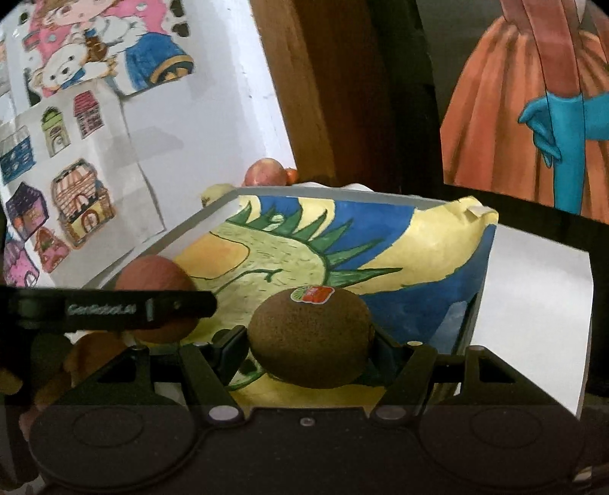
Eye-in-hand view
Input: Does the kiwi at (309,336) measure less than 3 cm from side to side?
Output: no
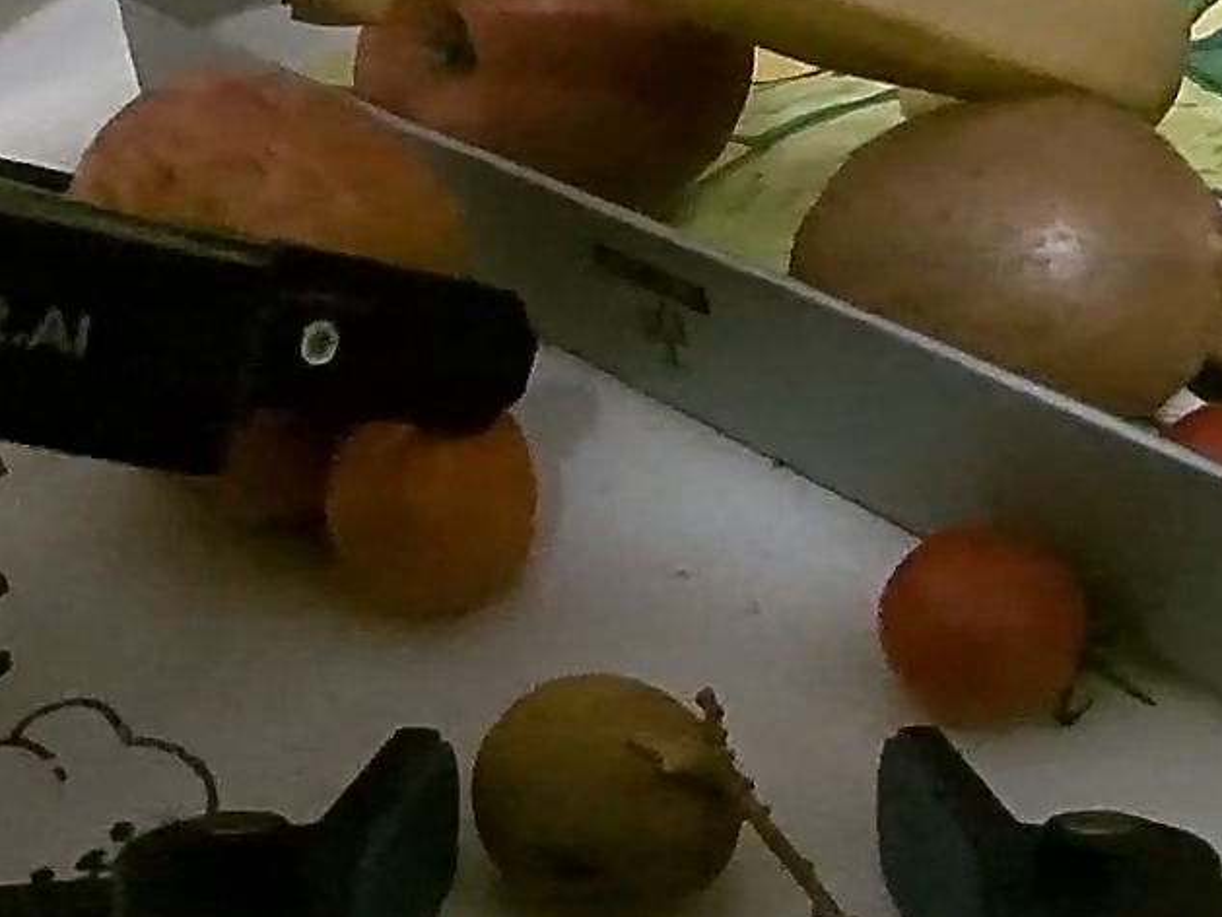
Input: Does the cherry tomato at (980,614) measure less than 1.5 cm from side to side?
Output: no
